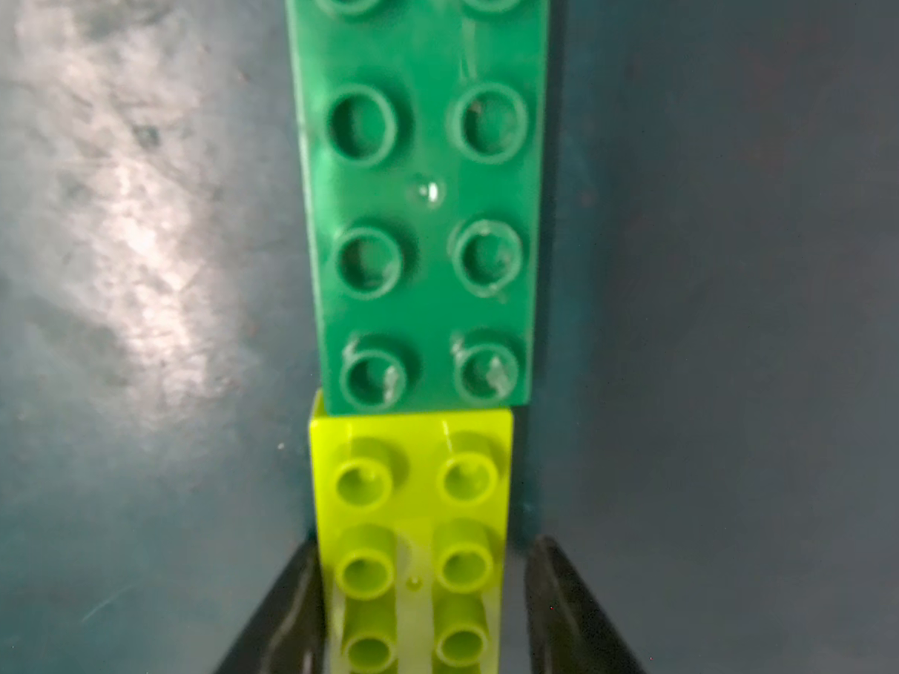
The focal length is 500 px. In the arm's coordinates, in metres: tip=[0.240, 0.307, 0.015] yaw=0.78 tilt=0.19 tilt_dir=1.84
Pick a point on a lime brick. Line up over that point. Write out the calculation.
Lime brick: pixel (412, 546)
Spot straight below the gripper: (409, 577)
Error right in the image ≈ 0.000 m
Error up in the image ≈ 0.011 m
Image right, in the arm's axes = (cos(yaw), sin(yaw)) = (cos(0.78), sin(0.78)) = (0.711, 0.703)
Image up, in the arm's axes = (-sin(yaw), cos(yaw)) = (-0.703, 0.711)
Move = error right * image right + error up * image up = 0.000 * (0.711, 0.703) + 0.011 * (-0.703, 0.711) = (-0.008, 0.008) m
New position = tip + move = (0.240, 0.307) + (-0.008, 0.008) = (0.232, 0.315) m
Distance to move = sqrt((-0.008)^2 + 0.008^2) = 0.011 m
Lined up before the move (within 0.02 m)? 0.011 < 0.02, so yes
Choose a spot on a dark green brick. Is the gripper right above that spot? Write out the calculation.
Dark green brick: pixel (420, 145)
Spot straight below the gripper: (409, 577)
Error right in the image ≈ 0.000 m
Error up in the image ≈ 0.074 m
Image right, in the arm's axes = (cos(yaw), sin(yaw)) = (cos(0.78), sin(0.78)) = (0.711, 0.703)
Image up, in the arm's axes = (-sin(yaw), cos(yaw)) = (-0.703, 0.711)
Move = error right * image right + error up * image up = 0.000 * (0.711, 0.703) + 0.074 * (-0.703, 0.711) = (-0.052, 0.053) m
New position = tip + move = (0.240, 0.307) + (-0.052, 0.053) = (0.188, 0.360) m
Distance to move = sqrt((-0.052)^2 + 0.053^2) = 0.074 m
Lined up (within 0.02 m)? 0.074 >= 0.02, so no
